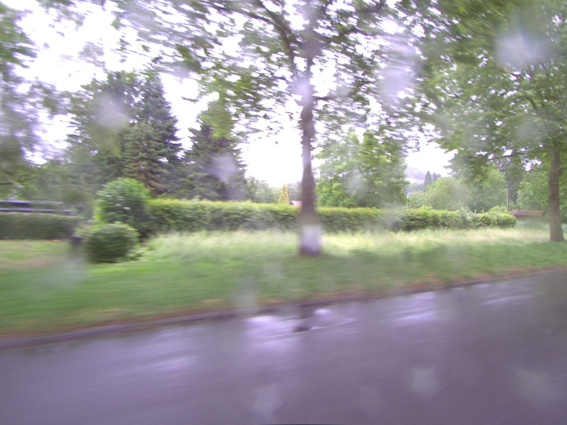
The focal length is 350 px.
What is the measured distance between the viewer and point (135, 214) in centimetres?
2249

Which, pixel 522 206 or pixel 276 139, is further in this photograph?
pixel 522 206

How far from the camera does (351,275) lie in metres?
7.07

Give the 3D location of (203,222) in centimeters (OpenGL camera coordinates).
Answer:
(-514, -60, -2284)

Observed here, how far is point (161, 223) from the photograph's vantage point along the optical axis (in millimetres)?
22167

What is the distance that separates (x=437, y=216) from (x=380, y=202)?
5.64 meters

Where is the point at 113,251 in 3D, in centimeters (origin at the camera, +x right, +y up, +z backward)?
(-745, -166, -1584)

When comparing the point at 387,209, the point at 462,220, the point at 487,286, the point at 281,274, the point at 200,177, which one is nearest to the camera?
the point at 281,274

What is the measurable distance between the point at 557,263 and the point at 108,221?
19.6 metres

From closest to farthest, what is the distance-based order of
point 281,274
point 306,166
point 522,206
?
point 281,274 < point 306,166 < point 522,206

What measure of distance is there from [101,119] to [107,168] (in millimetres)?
29672

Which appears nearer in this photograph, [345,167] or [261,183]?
[345,167]

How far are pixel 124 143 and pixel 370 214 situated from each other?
2938 cm

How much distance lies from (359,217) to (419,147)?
1492 centimetres

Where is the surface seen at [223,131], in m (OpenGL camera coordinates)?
(-2.73, 3.55, -16.23)

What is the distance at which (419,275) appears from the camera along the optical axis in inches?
294

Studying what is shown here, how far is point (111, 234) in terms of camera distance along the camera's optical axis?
15.5 meters

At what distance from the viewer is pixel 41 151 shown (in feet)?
45.4

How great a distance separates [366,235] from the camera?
74.2 feet

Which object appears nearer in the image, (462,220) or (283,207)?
(283,207)

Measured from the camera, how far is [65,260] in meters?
15.6

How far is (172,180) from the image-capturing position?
1646 inches

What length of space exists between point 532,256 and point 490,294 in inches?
127
